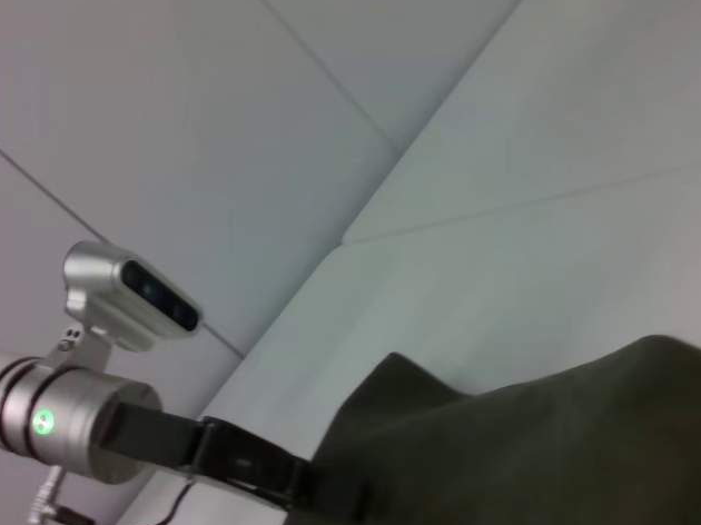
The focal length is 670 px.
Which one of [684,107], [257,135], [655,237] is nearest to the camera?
[655,237]

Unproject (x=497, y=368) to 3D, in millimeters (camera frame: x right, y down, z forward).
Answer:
(102, 73, 464)

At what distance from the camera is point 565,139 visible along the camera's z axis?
2.137 ft

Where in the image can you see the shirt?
(530, 442)

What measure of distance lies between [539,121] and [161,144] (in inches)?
18.13

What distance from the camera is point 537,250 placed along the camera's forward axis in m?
0.538

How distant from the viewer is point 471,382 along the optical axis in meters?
0.475

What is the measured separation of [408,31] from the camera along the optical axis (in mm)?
1049

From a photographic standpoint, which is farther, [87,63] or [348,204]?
[348,204]

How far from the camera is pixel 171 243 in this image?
0.859m

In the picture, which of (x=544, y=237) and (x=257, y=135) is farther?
(x=257, y=135)

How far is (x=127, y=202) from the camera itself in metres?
0.835

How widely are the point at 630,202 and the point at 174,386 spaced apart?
1.930 ft

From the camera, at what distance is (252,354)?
86.3 cm

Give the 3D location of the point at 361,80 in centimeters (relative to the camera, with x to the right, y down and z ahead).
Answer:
(1.6, -27.1, 100.7)

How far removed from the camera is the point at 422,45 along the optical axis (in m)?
1.060

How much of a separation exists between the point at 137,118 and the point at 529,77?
49.5 centimetres

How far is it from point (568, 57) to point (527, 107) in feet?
0.281
